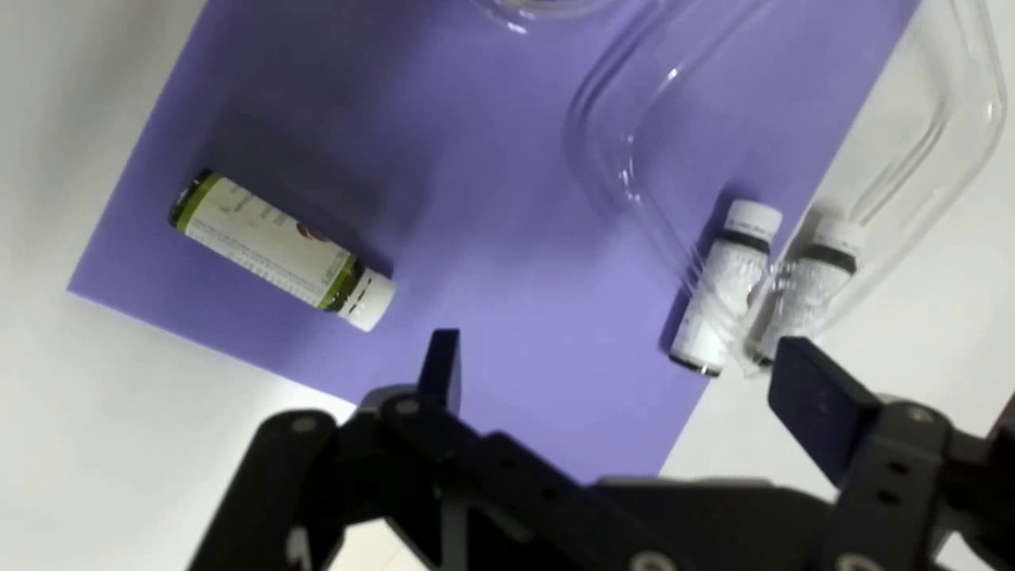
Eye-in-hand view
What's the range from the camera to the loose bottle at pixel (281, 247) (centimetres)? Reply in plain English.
Seen from the camera, the loose bottle at pixel (281, 247) lies at a depth of 20.3 centimetres.
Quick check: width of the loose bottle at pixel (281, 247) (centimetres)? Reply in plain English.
The span of the loose bottle at pixel (281, 247) from edge to edge is 2.4 centimetres.
